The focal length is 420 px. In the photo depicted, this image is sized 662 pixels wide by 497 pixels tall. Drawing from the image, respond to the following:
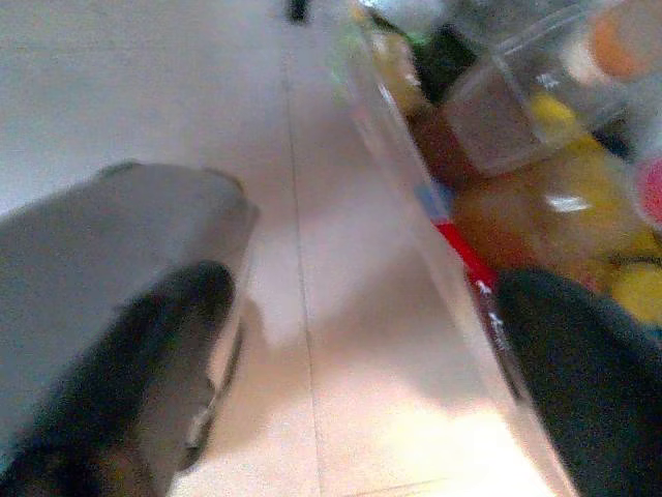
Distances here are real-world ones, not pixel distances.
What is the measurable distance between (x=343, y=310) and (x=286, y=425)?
152 mm

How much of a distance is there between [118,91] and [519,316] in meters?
0.509

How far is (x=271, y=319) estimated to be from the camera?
49.6 cm

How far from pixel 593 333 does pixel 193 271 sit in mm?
76

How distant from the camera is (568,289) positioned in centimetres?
7.9

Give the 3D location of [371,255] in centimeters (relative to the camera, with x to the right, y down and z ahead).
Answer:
(4.9, 1.4, 51.0)

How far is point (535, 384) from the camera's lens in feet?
0.281

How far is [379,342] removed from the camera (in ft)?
1.671

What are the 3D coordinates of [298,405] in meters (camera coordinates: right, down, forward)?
(-0.039, 0.192, 0.498)

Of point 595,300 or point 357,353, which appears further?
point 357,353

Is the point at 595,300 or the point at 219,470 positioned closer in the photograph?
the point at 595,300

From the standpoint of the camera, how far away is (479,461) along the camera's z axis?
517 millimetres

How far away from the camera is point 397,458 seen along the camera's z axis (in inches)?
20.00

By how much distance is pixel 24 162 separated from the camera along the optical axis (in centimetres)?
46.0

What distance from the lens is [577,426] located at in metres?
0.073

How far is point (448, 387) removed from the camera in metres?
0.516

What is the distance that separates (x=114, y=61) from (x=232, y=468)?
1.592 feet

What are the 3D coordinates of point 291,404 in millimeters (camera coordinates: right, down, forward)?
(-47, 190, 497)

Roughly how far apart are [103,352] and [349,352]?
0.460 meters

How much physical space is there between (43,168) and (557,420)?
0.540 meters

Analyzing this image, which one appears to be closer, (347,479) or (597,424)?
(597,424)
